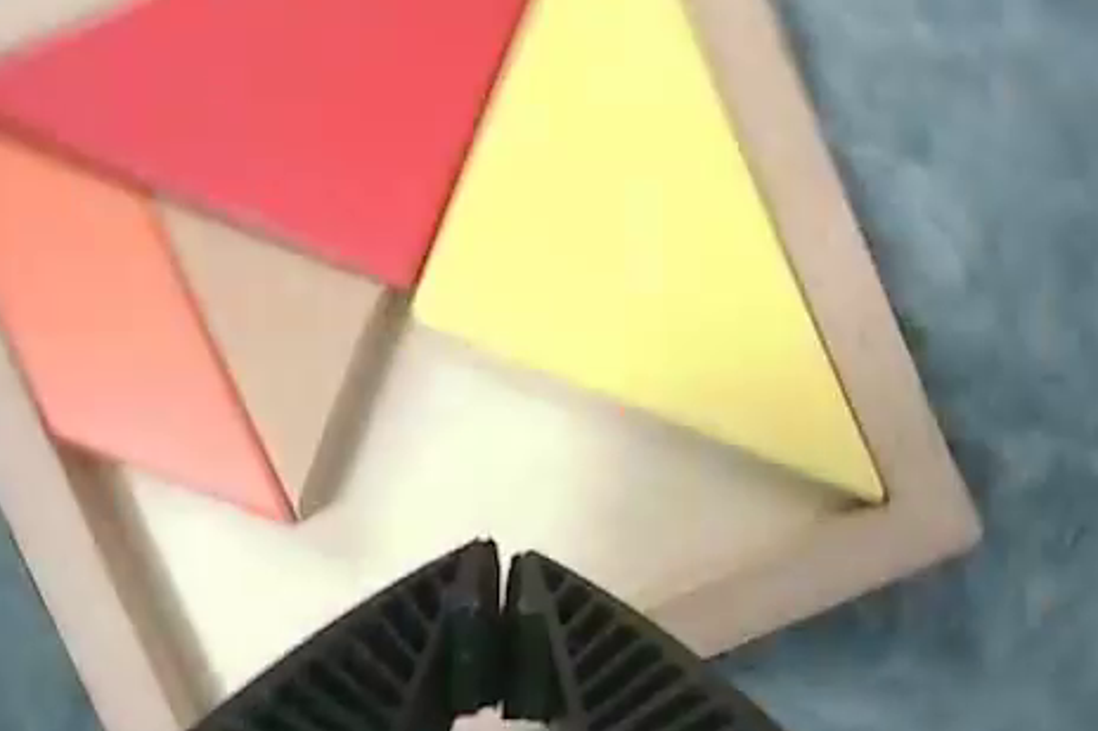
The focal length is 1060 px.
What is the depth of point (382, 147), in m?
0.14
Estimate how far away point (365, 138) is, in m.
0.14
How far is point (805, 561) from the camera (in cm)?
14.8
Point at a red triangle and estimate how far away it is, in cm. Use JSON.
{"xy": [299, 88], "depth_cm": 14.2}
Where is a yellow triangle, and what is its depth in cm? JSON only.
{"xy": [609, 259], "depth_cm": 14.3}
